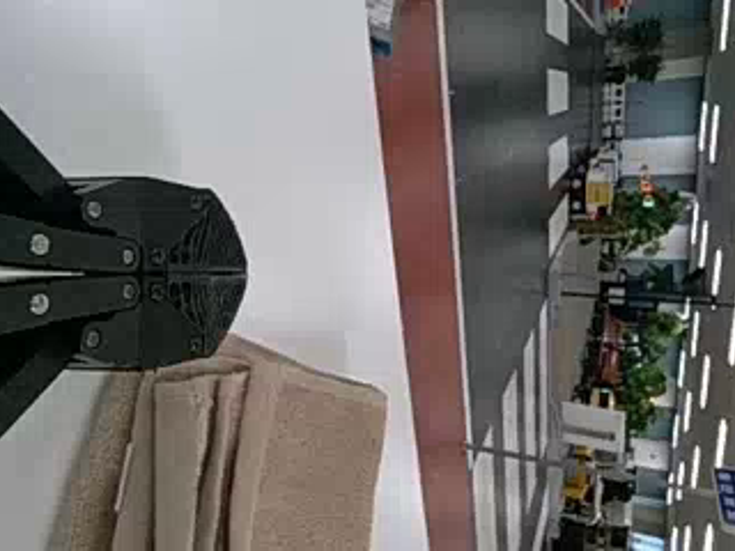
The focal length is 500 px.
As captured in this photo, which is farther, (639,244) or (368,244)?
(639,244)

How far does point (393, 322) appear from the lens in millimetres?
501

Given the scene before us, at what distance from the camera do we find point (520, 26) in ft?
14.915

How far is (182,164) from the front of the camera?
27.9cm

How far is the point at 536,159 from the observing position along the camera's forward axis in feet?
17.928

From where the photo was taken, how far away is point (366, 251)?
448 mm

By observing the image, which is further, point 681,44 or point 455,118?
point 681,44

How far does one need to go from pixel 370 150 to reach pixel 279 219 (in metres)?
0.132

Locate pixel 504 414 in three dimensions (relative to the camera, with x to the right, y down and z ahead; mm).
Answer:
(1294, 1311, 4591)

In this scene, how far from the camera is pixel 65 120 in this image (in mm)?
227

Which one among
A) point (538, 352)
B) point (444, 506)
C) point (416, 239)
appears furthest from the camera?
point (538, 352)

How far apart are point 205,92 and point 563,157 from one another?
7874 mm

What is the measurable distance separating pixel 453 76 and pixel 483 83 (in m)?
0.659

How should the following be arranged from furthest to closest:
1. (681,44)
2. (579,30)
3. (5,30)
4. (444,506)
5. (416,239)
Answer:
(681,44)
(579,30)
(444,506)
(416,239)
(5,30)

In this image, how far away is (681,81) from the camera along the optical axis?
11791mm

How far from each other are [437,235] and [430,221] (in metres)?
0.132

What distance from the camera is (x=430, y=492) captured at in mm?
3340

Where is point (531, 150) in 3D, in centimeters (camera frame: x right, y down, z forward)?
(177.1, -134.6, 519.9)

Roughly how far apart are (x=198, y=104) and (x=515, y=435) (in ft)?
17.266

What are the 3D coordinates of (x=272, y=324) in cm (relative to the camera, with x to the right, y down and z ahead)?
(-6.5, 3.4, 35.1)

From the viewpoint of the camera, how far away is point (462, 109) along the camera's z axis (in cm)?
324.1

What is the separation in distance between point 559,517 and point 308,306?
9052 mm
